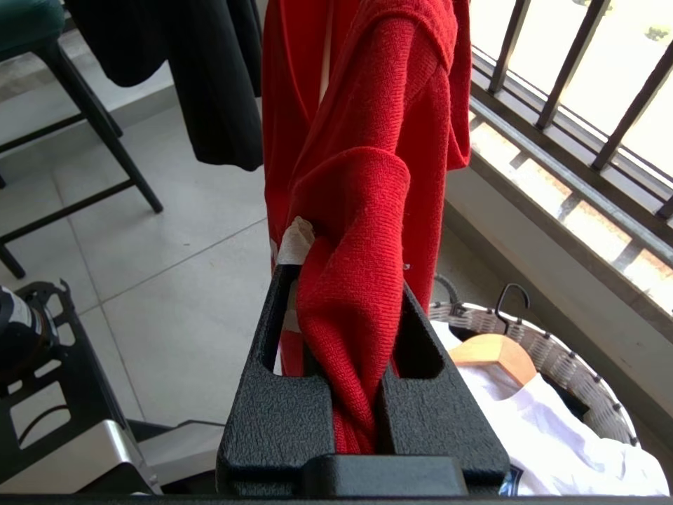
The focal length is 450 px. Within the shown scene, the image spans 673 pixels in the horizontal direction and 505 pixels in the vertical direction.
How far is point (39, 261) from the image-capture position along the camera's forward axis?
1153 mm

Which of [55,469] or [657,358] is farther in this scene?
[657,358]

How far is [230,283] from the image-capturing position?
108.1 centimetres

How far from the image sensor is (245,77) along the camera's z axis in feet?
1.851

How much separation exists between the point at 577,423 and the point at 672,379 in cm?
31.7

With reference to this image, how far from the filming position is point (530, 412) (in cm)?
58.4

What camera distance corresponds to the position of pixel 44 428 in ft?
1.585

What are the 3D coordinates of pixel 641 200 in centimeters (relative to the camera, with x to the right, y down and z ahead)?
(49.1, -8.4, 77.5)

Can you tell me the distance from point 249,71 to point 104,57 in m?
0.232

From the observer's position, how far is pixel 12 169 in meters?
1.356

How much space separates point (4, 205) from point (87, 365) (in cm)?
108.2

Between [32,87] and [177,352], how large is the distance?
88.6 centimetres

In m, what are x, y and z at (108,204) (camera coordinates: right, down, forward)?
(-0.659, -0.139, 1.251)

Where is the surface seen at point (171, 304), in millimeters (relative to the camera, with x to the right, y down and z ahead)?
(-398, 126, 1058)

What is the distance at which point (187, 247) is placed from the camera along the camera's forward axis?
114.8 centimetres

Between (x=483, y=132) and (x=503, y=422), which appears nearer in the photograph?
(x=503, y=422)

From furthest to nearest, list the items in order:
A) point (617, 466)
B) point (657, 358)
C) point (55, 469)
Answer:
point (657, 358) → point (617, 466) → point (55, 469)

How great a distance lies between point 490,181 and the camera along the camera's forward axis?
2.805 ft

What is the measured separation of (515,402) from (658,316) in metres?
0.307

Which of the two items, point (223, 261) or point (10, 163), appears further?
point (10, 163)

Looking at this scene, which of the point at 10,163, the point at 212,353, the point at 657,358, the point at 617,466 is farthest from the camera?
the point at 10,163

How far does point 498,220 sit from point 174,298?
2.426 feet

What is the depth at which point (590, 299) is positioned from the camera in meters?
0.818
